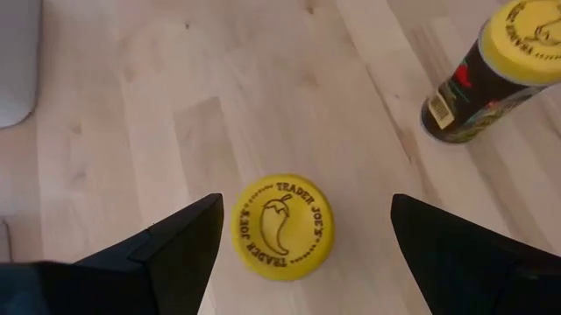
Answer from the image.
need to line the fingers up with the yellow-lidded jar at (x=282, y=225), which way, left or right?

Left.

